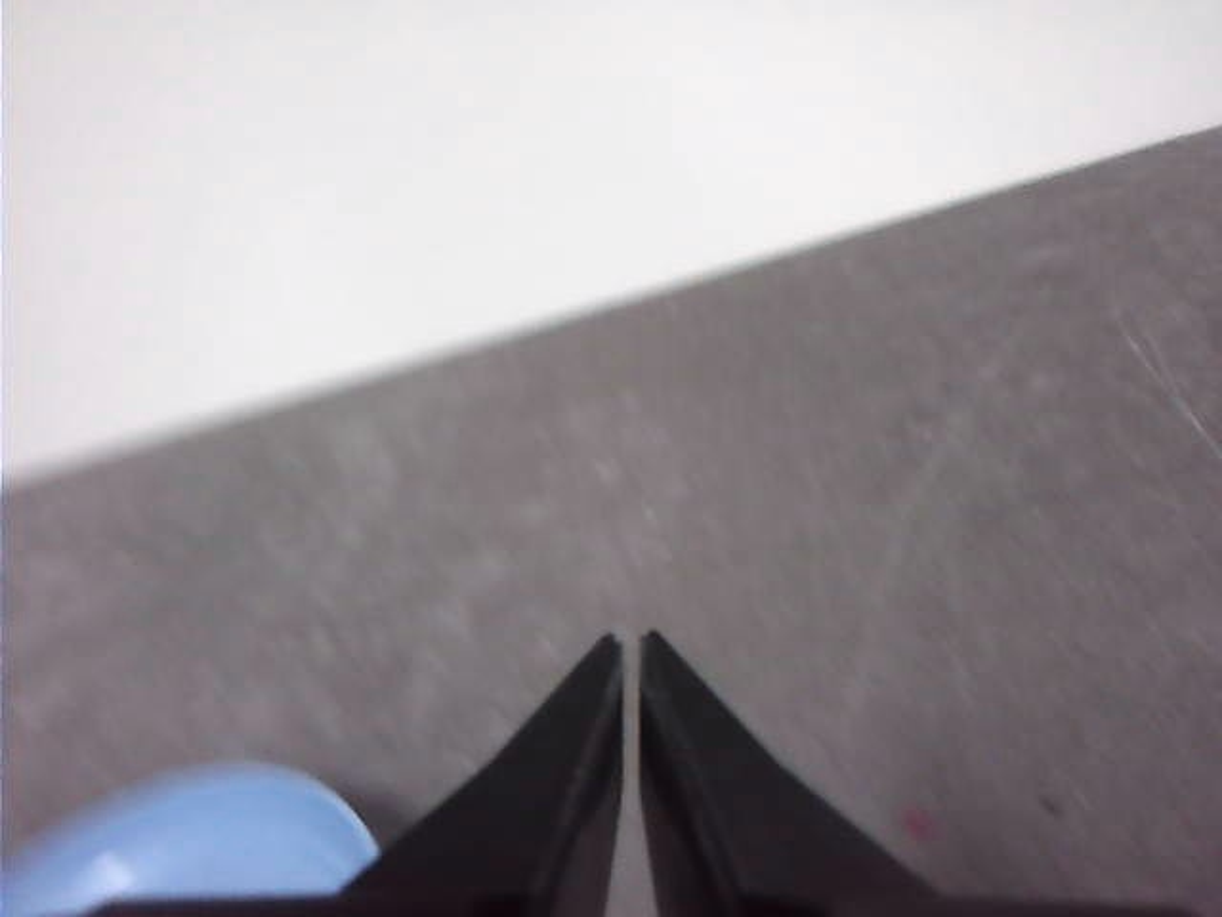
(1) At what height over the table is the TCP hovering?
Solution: 5.8 inches
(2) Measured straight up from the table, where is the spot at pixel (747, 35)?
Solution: 6.5 inches
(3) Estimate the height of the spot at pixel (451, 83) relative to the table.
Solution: 7.7 inches
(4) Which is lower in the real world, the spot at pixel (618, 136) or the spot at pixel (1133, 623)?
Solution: the spot at pixel (1133, 623)
